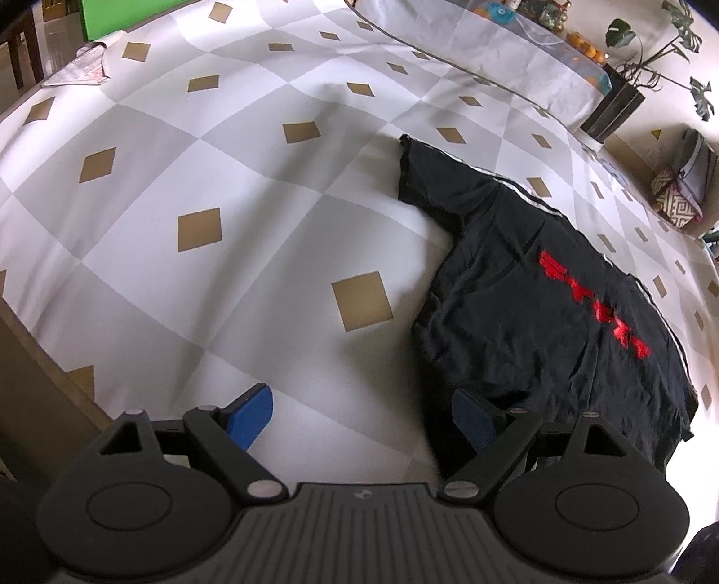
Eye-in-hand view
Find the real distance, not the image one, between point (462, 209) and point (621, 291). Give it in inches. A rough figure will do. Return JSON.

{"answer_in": 10}

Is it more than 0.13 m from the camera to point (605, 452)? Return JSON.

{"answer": false}

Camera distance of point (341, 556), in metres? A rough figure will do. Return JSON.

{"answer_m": 0.05}

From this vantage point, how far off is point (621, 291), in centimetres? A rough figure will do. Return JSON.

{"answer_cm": 36}

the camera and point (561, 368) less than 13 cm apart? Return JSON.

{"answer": false}

